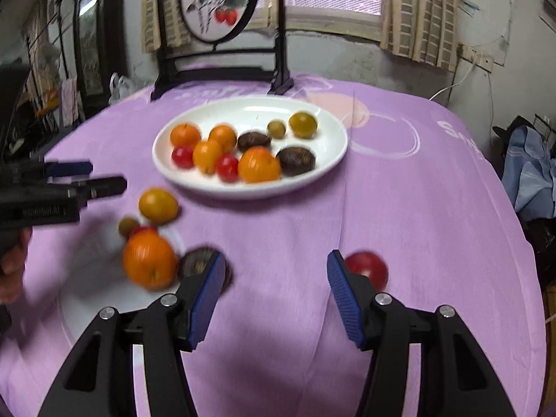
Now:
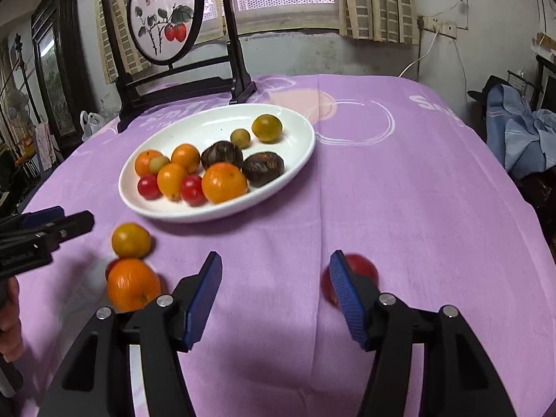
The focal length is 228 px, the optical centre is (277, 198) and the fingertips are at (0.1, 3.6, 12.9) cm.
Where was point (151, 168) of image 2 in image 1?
[188, 141]
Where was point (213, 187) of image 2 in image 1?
[250, 168]
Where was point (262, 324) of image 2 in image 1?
[275, 310]
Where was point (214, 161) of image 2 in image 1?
[251, 146]
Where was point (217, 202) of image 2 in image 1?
[250, 183]
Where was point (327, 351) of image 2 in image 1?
[330, 348]
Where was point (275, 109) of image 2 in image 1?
[313, 108]
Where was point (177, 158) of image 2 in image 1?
[215, 136]
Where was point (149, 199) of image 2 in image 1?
[181, 169]
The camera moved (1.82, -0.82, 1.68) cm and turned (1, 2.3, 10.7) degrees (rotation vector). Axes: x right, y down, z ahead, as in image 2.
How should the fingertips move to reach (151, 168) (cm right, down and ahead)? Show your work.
In image 1: (188, 141)
Lens distortion: too large to triangulate
Estimated depth: about 24.0 cm
Right of the camera: about -14.9 cm
Down from the camera: about -3.5 cm
Offset = (right, down, depth) - fingertips = (-14.9, -3.5, 24.0) - (0.1, 3.6, 12.9) = (-15.0, -7.1, 11.1) cm
Between the fingers? no
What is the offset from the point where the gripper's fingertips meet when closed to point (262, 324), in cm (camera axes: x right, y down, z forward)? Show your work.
In image 1: (275, 310)
Lens distortion: too large to triangulate
Estimated depth: about 13.9 cm
Right of the camera: about -1.0 cm
Down from the camera: about 8.6 cm
Offset = (right, down, depth) - fingertips = (-1.0, 8.6, 13.9) - (0.1, 3.6, 12.9) = (-1.1, 5.0, 1.0) cm
Between the fingers? no
